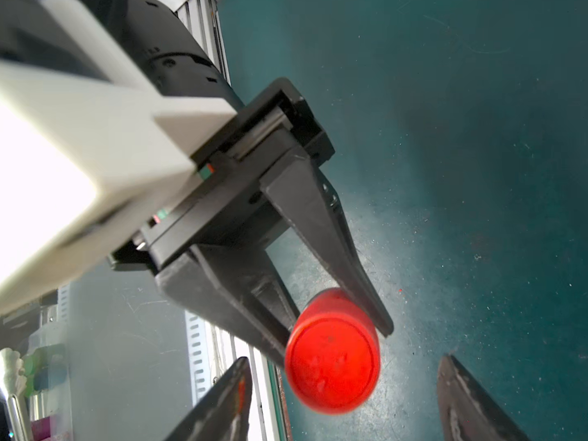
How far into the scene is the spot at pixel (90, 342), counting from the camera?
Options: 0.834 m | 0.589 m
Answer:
0.589 m
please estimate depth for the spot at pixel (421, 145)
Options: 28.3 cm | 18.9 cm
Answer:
28.3 cm
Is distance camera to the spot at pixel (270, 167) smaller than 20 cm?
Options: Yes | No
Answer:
Yes
